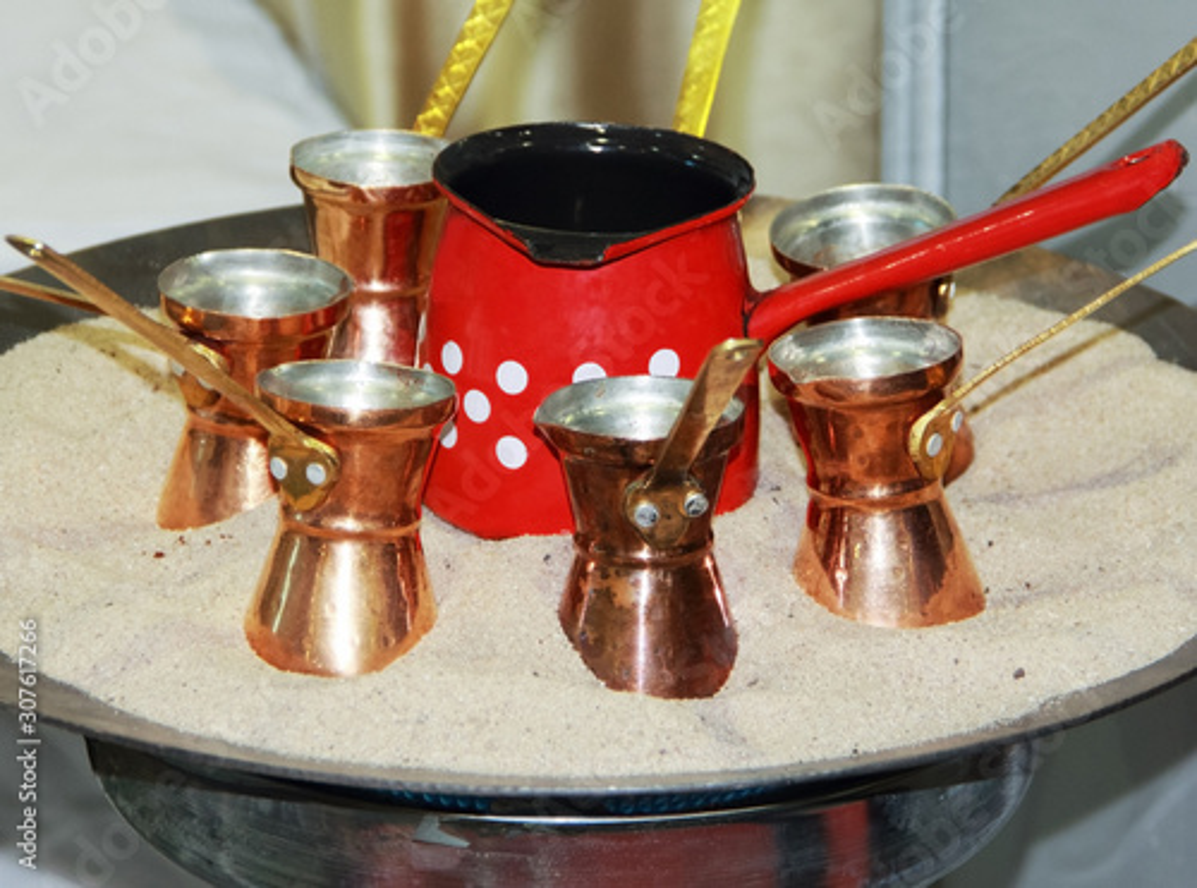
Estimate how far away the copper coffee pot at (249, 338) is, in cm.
103.3
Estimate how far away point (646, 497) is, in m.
0.92
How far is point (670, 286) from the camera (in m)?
1.00
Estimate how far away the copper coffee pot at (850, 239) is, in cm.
112.5
